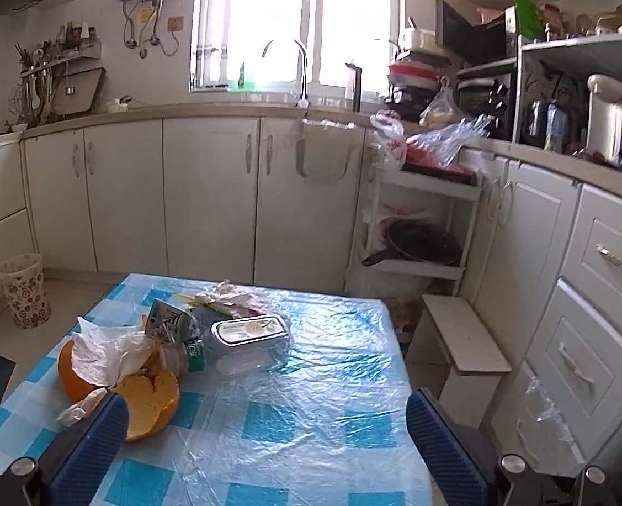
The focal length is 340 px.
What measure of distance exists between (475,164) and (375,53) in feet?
3.087

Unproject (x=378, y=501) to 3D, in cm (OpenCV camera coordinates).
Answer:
(7.1, 22.3, 24.6)

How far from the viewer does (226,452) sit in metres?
0.285

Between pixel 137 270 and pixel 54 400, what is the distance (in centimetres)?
115.5

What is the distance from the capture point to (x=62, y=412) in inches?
10.21

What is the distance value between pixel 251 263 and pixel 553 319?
107.8 cm

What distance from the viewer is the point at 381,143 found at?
3.457 ft

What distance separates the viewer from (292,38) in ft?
4.953

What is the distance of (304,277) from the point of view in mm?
1363

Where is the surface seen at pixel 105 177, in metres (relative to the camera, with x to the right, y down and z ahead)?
(-0.822, -0.339, 1.181)

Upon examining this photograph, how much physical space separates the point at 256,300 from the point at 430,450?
40.9 cm

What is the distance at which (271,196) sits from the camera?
4.074 feet

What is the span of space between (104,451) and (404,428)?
1.129 feet

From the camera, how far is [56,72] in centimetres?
131.4

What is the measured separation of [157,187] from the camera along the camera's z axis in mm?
1218

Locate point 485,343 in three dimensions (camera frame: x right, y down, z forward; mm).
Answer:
(491, 230, 826)

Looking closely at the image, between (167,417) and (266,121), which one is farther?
(266,121)

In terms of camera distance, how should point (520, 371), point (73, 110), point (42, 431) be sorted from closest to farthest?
point (42, 431), point (520, 371), point (73, 110)

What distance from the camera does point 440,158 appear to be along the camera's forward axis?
40.24 inches

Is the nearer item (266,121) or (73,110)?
(266,121)

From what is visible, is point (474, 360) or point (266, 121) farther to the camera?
point (266, 121)

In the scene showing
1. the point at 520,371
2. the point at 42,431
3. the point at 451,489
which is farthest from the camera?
the point at 520,371

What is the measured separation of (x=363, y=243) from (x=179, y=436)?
993 mm
